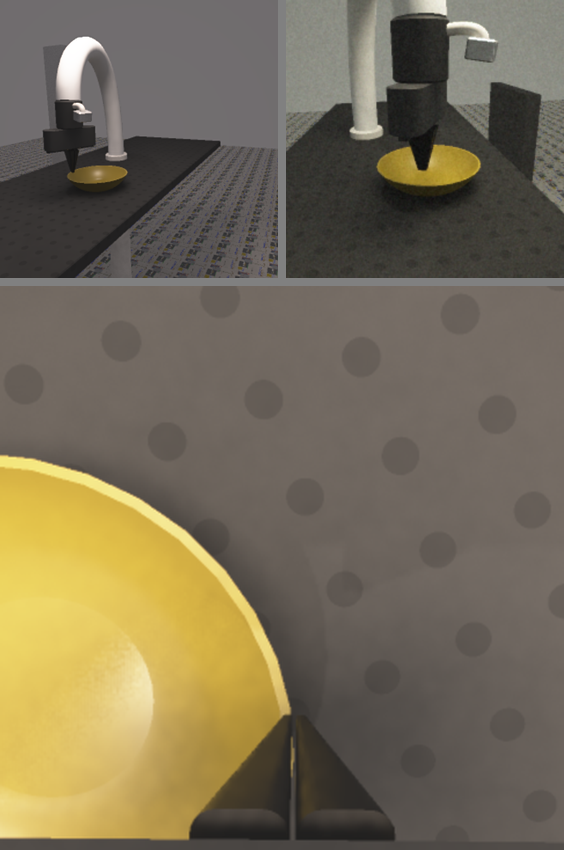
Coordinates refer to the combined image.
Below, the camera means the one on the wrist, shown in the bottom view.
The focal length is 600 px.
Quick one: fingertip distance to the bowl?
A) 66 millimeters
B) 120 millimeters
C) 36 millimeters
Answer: B
